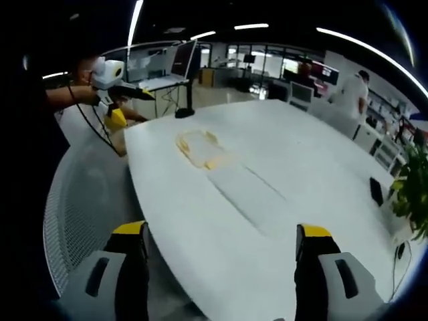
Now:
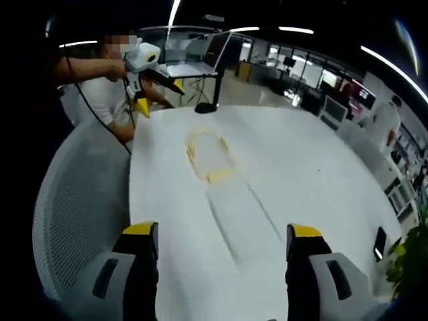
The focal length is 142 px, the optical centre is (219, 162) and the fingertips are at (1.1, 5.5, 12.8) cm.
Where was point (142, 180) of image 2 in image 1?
[144, 179]
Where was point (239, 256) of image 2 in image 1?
[254, 220]
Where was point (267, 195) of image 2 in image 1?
[263, 169]
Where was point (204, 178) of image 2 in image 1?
[203, 166]
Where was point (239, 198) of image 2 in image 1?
[238, 175]
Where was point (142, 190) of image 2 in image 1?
[147, 186]
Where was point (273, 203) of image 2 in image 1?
[270, 175]
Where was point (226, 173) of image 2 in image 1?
[222, 159]
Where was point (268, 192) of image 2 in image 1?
[262, 167]
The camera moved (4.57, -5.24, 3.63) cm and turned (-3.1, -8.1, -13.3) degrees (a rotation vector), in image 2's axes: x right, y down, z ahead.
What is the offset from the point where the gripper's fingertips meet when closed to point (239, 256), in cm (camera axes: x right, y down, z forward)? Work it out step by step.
In image 1: (254, 220)
Lens distortion: too large to triangulate
Estimated depth ≈ 22.0 cm
Right of the camera ≈ 3.7 cm
Down from the camera ≈ 17.4 cm
From the fingertips = (right, down, depth) - fingertips = (3.7, 17.4, 22.0) - (1.1, 5.5, 12.8) = (2.6, 11.9, 9.2) cm
Would the fingertips close on that exact spot? no
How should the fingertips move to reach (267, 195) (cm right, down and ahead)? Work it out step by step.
In image 1: (263, 169)
Lens distortion: too large to triangulate
Estimated depth ≈ 32.6 cm
Right of the camera ≈ 11.7 cm
Down from the camera ≈ 8.1 cm
From the fingertips = (right, down, depth) - fingertips = (11.7, 8.1, 32.6) - (1.1, 5.5, 12.8) = (10.6, 2.6, 19.8) cm
Would the fingertips close on that exact spot? no
